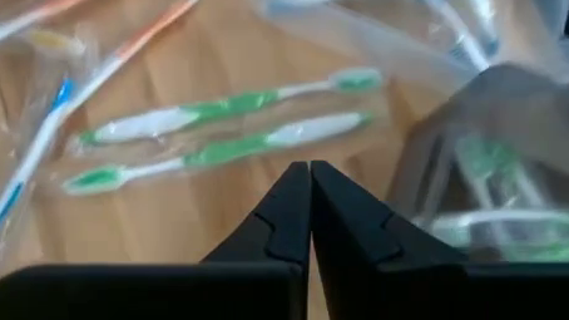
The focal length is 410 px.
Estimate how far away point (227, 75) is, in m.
0.256
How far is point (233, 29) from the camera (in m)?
0.263
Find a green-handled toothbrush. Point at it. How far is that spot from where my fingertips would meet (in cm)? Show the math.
Where the fingertips would meet: pixel (315, 173), depth ≈ 10.9 cm
Green-handled toothbrush: pixel (102, 180), depth ≈ 22.7 cm
Ahead = object depth − fingertip depth = 22.7 − 10.9 = 11.8 cm
Right of the fingertips ≈ -10.8 cm
Down from the fingertips ≈ 2.4 cm
Distance = √(ahead² + right² + down²) = √(11.8² + (-10.8)² + 2.4²) = 16.2 cm
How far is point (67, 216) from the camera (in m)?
0.226
